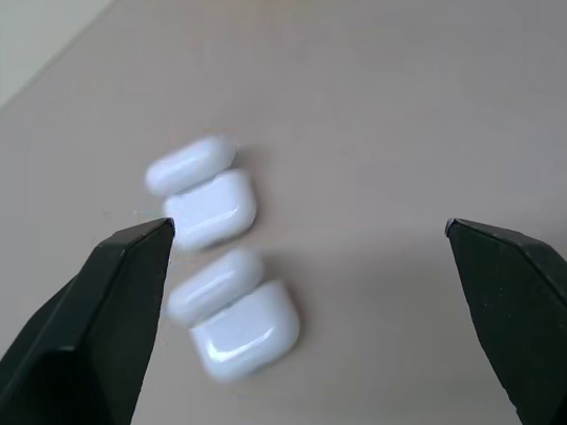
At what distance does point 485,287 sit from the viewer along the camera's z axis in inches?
3.48

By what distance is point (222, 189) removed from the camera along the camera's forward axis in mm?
212

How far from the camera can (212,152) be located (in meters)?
0.211

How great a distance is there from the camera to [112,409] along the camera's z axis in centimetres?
6.5

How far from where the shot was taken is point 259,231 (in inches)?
8.54

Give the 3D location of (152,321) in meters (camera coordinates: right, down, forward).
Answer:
(-0.027, 0.022, 0.084)

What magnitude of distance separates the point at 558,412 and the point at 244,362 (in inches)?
5.31

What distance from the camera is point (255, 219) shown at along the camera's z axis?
22.0 centimetres

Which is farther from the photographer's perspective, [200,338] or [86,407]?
[200,338]

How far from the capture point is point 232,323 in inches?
7.37

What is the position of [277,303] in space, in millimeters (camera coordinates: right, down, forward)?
(-3, 41, 185)

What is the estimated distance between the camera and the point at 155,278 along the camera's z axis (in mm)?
87

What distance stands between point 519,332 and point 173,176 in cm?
17.4

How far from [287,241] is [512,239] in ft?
0.438

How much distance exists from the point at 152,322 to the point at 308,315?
0.114m

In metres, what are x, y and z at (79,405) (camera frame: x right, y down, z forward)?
(-0.031, 0.029, 0.061)

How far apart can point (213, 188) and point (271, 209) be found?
32mm

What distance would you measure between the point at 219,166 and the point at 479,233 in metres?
0.147

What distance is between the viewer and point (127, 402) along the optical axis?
0.070m
